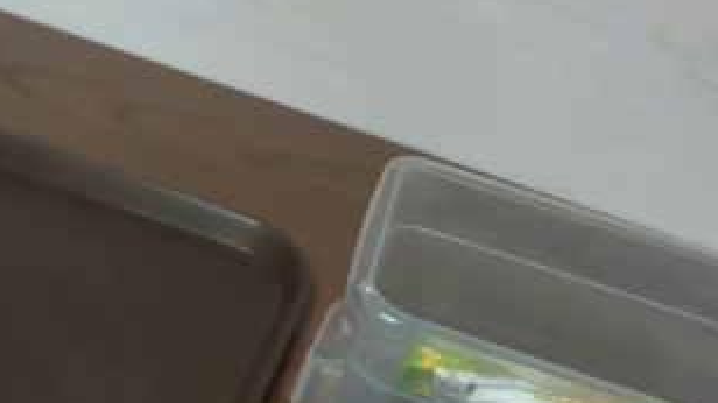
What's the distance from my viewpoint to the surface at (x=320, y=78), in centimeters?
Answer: 61.7 centimeters
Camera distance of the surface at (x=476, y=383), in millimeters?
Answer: 348 millimeters
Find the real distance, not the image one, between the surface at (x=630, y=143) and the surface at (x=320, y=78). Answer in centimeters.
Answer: 25.0 centimeters
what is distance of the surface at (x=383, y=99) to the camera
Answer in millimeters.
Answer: 616 millimeters
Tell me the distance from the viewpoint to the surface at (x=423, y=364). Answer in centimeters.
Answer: 35.7 centimeters
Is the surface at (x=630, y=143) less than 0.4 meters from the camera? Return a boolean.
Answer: False
